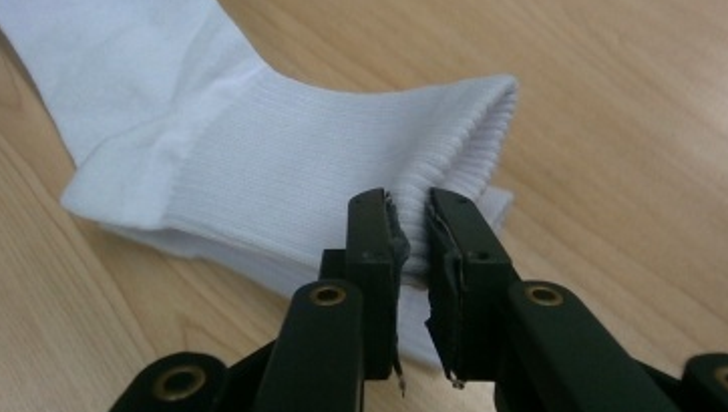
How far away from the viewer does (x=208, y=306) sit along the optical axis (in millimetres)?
161

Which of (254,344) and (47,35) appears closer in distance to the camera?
(254,344)

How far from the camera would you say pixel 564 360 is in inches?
2.26

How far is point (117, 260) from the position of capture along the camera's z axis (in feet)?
0.559

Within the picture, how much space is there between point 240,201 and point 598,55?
18.1 centimetres

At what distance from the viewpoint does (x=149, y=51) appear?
0.200 metres

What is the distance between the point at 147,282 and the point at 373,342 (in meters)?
0.121

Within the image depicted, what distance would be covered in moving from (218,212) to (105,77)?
0.315 ft

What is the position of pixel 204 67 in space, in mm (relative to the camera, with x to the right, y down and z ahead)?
(-73, -63, 198)

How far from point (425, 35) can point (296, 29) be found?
0.218 feet

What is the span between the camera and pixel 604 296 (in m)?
0.157

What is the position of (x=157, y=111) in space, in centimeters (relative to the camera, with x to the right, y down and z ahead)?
(-8.9, -4.1, 19.0)

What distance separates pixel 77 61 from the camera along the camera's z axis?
0.198 metres

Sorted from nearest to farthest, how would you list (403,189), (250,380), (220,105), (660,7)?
1. (250,380)
2. (403,189)
3. (220,105)
4. (660,7)

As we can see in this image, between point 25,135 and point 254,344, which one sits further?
point 25,135

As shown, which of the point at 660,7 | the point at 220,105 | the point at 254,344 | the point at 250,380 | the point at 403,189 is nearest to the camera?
the point at 250,380

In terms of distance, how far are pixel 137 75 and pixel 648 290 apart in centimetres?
22.8

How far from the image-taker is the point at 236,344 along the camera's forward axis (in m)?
0.154

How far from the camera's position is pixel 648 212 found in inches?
6.72

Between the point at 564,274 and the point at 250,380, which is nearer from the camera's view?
the point at 250,380

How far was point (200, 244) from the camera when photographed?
0.167m

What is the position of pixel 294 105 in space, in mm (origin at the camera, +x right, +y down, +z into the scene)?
(-29, -43, 186)

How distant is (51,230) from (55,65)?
0.077m
